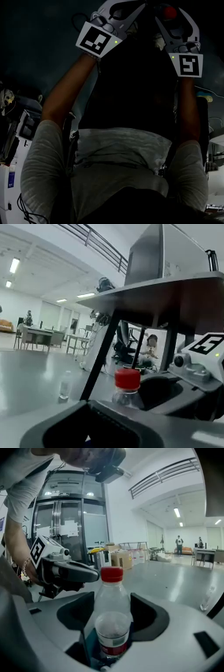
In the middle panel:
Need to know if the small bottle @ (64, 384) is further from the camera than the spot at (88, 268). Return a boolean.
false
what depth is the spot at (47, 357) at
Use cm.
204.3
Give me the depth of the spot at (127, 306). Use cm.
55.9
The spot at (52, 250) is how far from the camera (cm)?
226.4
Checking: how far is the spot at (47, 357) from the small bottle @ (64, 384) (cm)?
147.7
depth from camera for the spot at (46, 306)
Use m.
6.454
